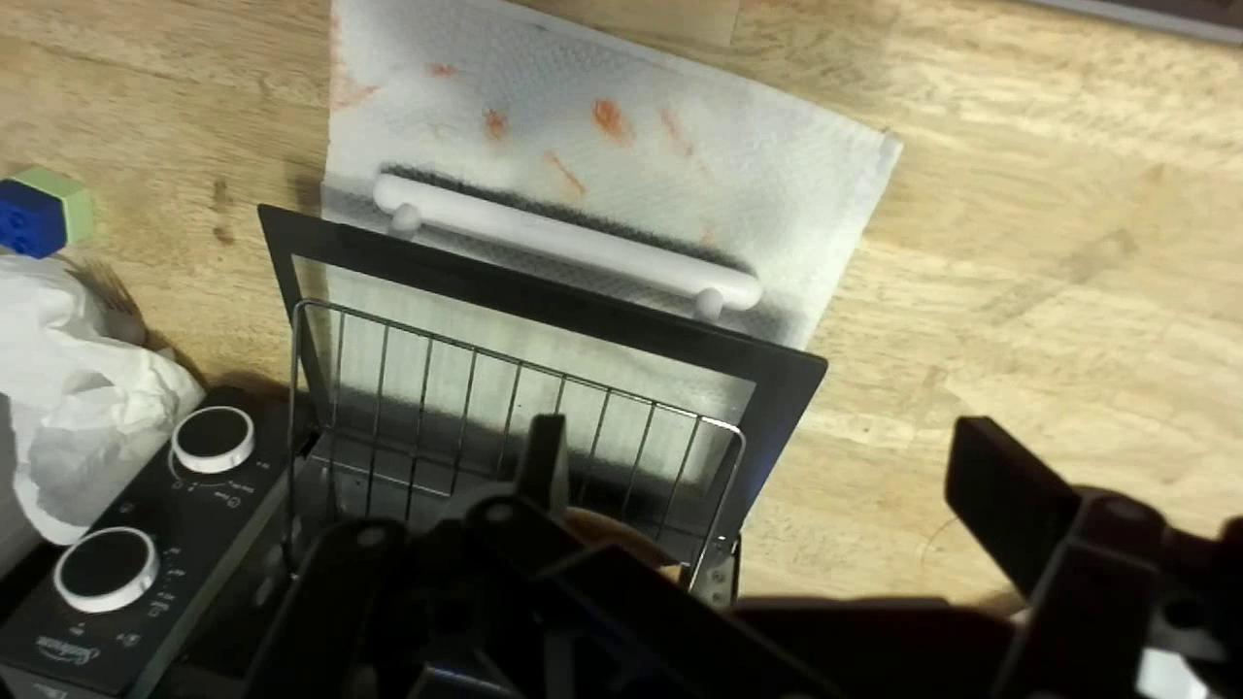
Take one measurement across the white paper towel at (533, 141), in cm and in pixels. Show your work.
Physical span ≈ 27.5 cm
Opposite edges: (332, 86), (861, 233)
Span in the image = √((861 - 332)² + (233 - 86)²) = 549 px
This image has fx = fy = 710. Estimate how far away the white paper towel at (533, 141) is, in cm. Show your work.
Distance from the camera = focal length × physical span / span in the image = 710 × 27.5 / 549 = 35.6 cm
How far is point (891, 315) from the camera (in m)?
0.38
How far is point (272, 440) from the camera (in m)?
0.45
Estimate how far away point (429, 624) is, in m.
0.11
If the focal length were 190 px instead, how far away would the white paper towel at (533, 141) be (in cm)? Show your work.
Distance from the camera = focal length × physical span / span in the image = 190 × 27.5 / 549 = 9.5 cm
